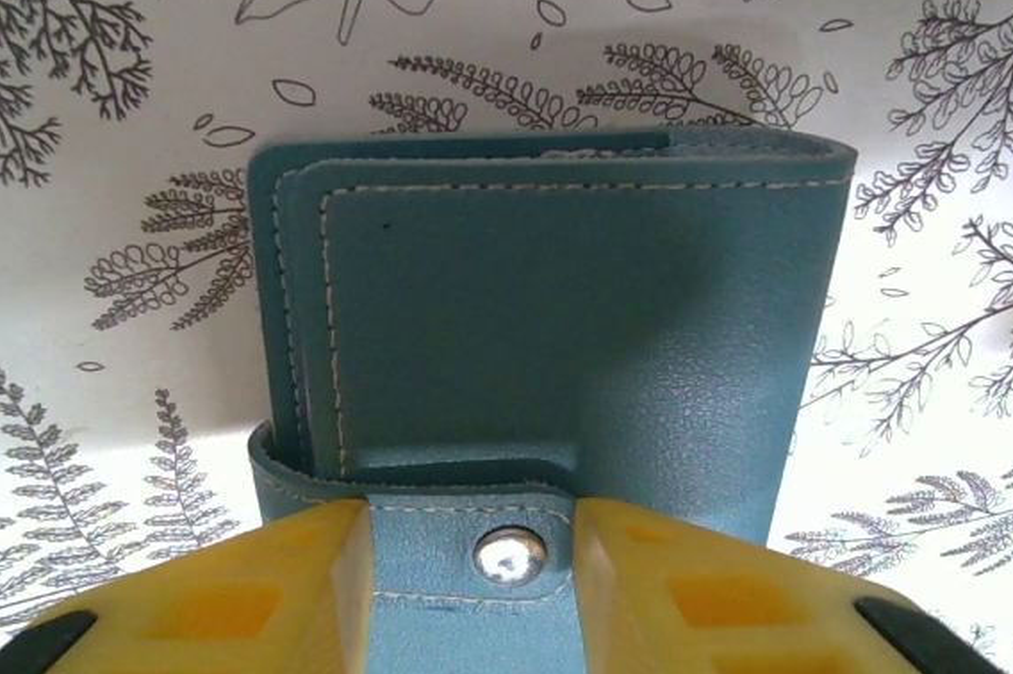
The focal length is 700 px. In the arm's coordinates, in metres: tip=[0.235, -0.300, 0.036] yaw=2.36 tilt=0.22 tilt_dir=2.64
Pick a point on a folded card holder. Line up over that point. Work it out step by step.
Folded card holder: pixel (598, 311)
Where the gripper would land: (474, 529)
Gap right in the image ≈ 0.016 m
Gap up in the image ≈ 0.031 m
Image right, in the arm's axes = (cos(yaw), sin(yaw)) = (cos(2.36), sin(2.36)) = (-0.710, 0.704)
Image up, in the arm's axes = (-sin(yaw), cos(yaw)) = (-0.704, -0.710)
Move = gap right · image right + gap up · image up = 0.016 · (-0.710, 0.704) + 0.031 · (-0.704, -0.710) = (-0.033, -0.011) m
New position = tip + move = (0.235, -0.300) + (-0.033, -0.011) = (0.202, -0.311) m
Length of the move = √((-0.033)² + (-0.011)²) = 0.035 m
Lined up before moving (within 0.02 m)? 0.035 ≥ 0.02, so no
